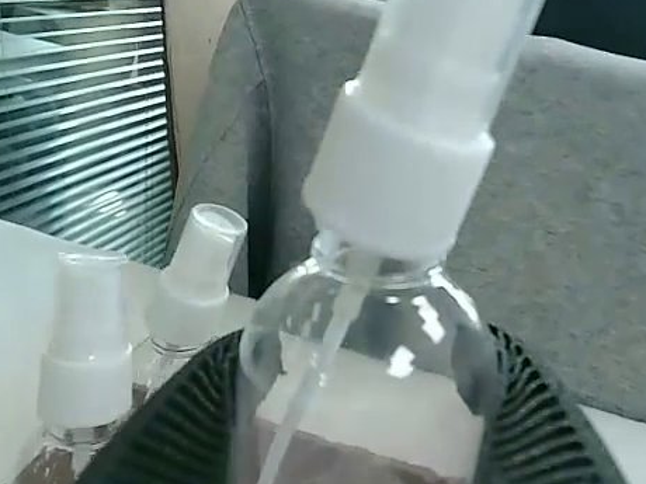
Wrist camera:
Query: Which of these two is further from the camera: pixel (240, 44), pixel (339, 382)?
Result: pixel (240, 44)
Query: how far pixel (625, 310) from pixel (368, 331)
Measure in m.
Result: 0.292
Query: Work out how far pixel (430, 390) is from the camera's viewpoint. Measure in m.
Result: 0.100
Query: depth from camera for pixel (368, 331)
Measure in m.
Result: 0.099
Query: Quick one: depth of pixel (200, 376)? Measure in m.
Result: 0.107
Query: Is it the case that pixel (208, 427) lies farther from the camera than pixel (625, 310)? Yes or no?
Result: no
